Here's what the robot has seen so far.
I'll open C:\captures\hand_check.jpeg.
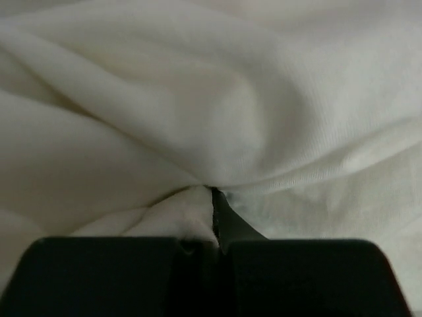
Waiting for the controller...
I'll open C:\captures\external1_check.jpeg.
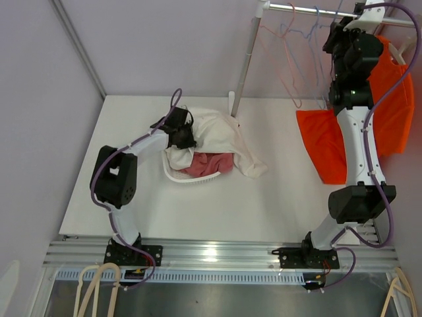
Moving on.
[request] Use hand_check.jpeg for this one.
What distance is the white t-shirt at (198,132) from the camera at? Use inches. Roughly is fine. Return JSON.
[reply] {"result_in": 4}
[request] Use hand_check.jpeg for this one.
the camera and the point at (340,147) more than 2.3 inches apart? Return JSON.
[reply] {"result": true}
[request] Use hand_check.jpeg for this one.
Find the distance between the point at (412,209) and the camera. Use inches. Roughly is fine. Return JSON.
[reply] {"result_in": 6}
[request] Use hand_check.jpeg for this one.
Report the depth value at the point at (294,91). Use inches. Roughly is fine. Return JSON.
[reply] {"result_in": 4}
